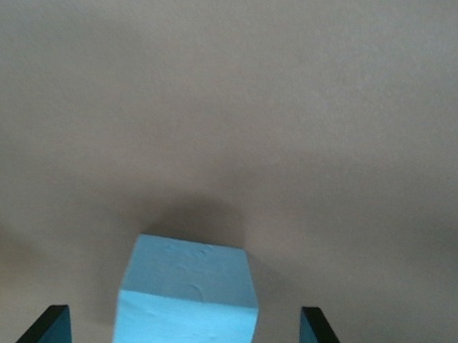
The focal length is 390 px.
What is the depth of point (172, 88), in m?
0.198
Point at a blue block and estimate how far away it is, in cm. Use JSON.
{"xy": [187, 307], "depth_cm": 16.6}
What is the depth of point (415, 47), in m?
0.194
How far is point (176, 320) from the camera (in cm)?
16.7
